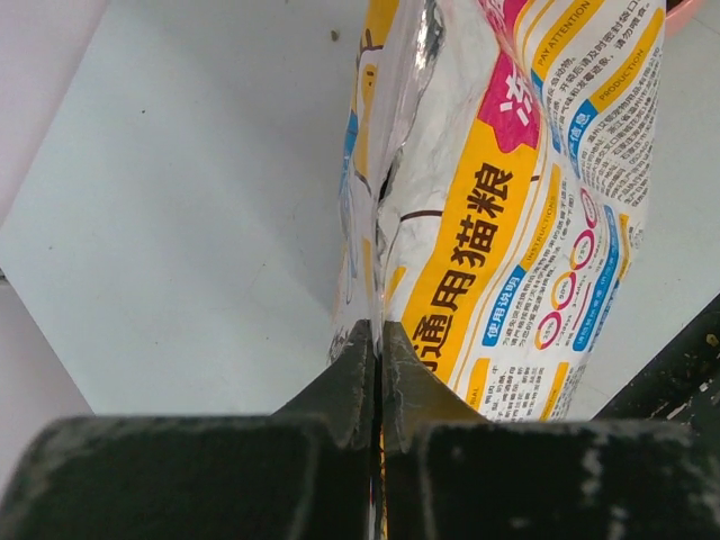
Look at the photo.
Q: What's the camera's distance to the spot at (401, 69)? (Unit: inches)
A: 4.3 inches
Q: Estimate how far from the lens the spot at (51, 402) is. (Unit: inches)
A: 25.4 inches
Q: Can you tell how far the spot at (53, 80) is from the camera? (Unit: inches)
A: 25.1 inches
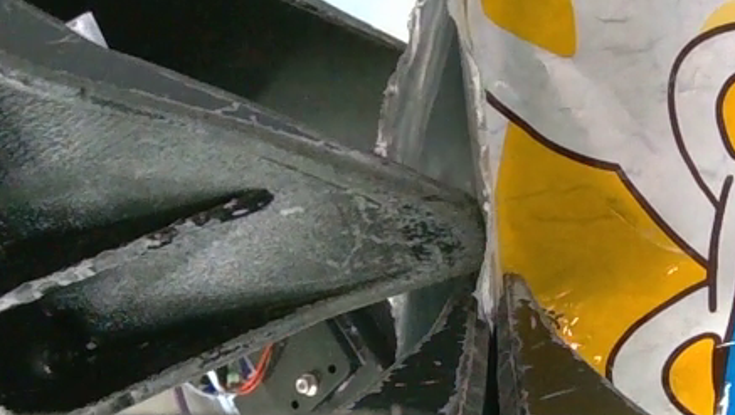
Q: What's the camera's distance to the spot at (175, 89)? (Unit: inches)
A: 4.3 inches
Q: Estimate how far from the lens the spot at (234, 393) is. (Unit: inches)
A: 20.7 inches
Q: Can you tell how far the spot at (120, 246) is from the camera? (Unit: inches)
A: 4.6 inches
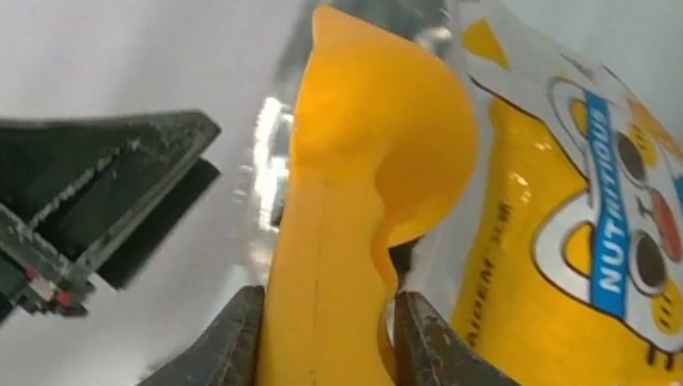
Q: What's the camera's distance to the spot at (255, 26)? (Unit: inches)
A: 31.8 inches
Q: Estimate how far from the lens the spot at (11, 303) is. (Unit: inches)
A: 11.9 inches
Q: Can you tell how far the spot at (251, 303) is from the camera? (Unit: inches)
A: 5.2 inches
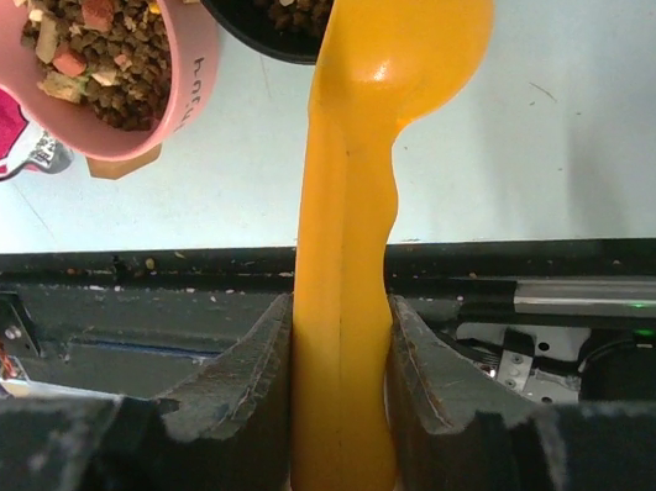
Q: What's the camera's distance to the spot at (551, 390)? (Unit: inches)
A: 12.4 inches
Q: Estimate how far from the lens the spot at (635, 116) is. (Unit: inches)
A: 9.3 inches
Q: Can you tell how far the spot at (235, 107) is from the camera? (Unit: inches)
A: 12.6 inches
